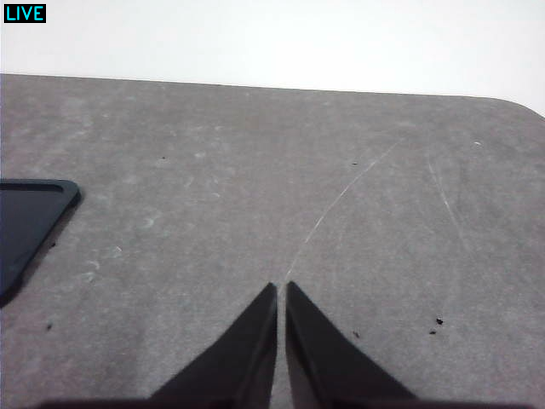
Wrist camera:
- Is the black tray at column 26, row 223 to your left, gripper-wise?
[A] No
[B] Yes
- B
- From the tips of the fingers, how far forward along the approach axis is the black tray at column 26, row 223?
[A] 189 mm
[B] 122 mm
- A
